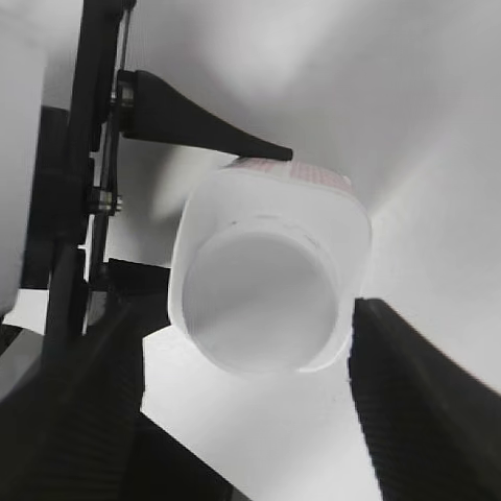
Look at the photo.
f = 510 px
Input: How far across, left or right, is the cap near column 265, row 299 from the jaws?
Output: Right 0.004 m
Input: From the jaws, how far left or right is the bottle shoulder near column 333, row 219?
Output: Right 0.025 m
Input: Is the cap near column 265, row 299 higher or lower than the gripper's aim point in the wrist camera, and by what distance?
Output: Up 0.007 m
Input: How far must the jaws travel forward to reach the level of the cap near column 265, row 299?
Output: ~0.006 m
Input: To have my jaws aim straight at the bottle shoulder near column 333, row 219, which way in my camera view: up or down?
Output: Up
